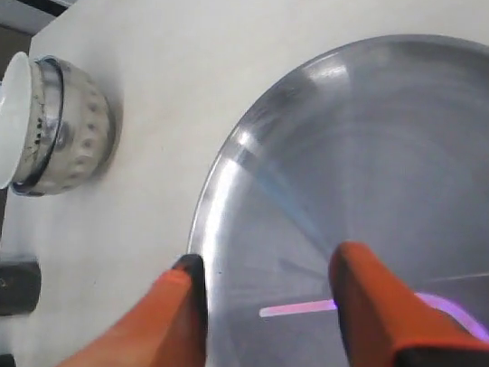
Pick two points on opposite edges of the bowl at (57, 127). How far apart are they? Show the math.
Actual size ≈ 12.7 cm
Edges: (45, 195), (62, 60)
Size in pixels = sqrt((62 - 45)^2 + (195 - 60)^2) = 136 px
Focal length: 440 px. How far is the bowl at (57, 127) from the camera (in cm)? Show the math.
Distance from the camera = focal length * actual size / size in pixels = 440 * 12.7 / 136 = 41.1 cm
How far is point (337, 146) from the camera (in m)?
0.256
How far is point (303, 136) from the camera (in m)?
0.274
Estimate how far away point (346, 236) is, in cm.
24.4
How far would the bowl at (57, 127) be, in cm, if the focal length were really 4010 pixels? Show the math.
Distance from the camera = focal length * actual size / size in pixels = 4010 * 12.7 / 136 = 374.5 cm
